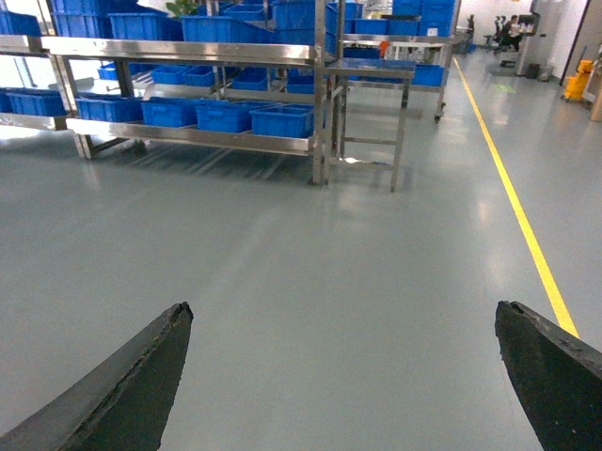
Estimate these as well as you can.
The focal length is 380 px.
sensor-to-spot at pixel (180, 44) distance ... 229 cm
line length the spot at pixel (180, 44) to the spot at pixel (555, 426) ... 264 cm
estimated depth of the spot at pixel (82, 396) ... 7 cm
the spot at pixel (324, 95) distance from lens ... 245 cm
depth to the spot at pixel (148, 336) ... 8 cm
